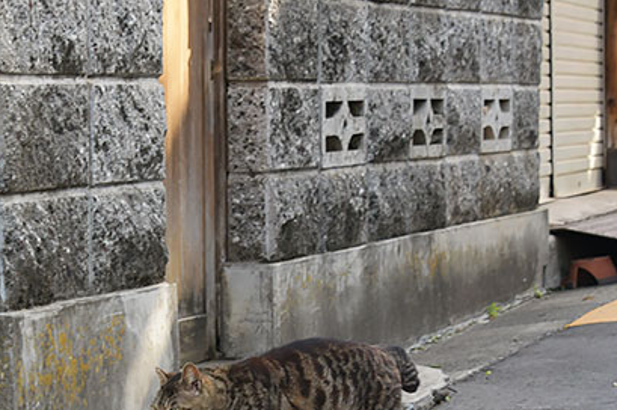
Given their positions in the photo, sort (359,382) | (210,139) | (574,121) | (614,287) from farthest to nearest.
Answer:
(574,121)
(614,287)
(210,139)
(359,382)

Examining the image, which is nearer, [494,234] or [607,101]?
[494,234]

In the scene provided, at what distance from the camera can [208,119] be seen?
30.9 ft

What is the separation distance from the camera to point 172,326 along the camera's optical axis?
8.54 metres

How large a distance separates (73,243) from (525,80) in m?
7.07

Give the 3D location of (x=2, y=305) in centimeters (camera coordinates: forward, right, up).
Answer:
(703, -126, -41)

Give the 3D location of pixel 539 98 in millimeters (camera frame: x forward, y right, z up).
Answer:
(14667, 1927, 886)

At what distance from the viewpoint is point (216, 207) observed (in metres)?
9.48

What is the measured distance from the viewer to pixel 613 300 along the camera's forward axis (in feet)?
44.9

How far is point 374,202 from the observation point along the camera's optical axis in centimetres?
1092

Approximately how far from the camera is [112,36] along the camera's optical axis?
784 centimetres

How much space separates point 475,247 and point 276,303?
372cm

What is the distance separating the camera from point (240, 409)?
6.92 metres

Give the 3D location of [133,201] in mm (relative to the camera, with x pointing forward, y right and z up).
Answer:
(8068, -821, 19)

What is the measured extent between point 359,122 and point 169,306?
2.54 m

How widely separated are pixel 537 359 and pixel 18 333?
4.74 meters

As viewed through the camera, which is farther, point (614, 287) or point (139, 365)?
point (614, 287)

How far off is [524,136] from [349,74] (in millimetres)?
3867

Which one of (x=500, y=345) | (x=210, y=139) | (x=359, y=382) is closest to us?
(x=359, y=382)

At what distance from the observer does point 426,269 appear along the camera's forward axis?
11844 millimetres

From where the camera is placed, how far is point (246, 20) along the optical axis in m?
9.35

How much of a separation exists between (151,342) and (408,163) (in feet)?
11.8

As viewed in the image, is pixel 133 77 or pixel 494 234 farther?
pixel 494 234
